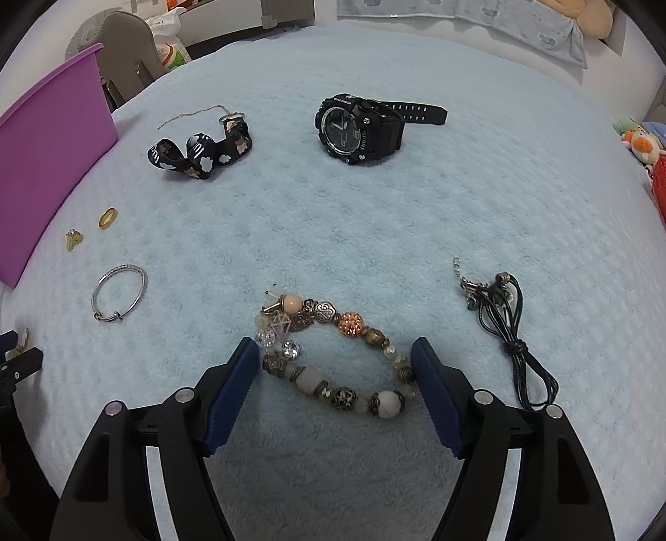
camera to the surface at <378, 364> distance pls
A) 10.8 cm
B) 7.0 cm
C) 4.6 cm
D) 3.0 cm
A
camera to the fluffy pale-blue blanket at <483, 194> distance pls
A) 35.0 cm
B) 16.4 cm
B
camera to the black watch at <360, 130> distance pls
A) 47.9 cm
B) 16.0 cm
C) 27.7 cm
B
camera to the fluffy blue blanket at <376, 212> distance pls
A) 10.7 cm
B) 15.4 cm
B
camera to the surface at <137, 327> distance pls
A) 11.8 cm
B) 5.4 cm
A
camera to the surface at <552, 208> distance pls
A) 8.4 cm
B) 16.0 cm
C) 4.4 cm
B
